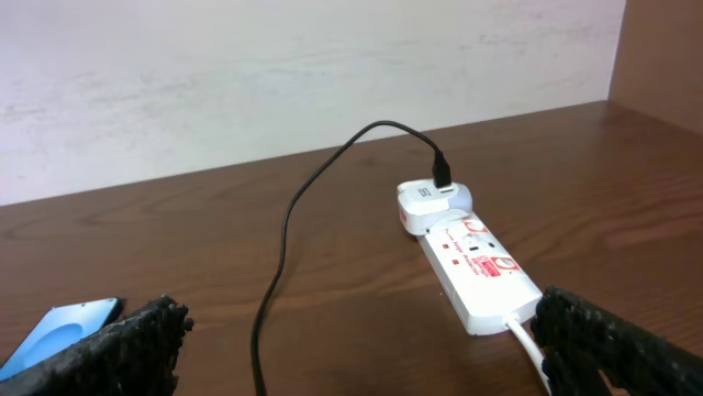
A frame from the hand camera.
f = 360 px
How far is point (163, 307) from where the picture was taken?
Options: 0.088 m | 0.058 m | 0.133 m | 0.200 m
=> 0.088 m
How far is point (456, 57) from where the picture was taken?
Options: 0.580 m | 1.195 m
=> 0.580 m
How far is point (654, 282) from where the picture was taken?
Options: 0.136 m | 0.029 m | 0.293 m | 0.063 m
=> 0.293 m
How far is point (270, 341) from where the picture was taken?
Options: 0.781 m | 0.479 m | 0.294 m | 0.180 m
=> 0.294 m
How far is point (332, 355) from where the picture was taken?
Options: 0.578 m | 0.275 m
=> 0.275 m
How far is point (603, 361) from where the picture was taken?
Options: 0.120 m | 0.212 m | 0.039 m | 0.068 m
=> 0.068 m
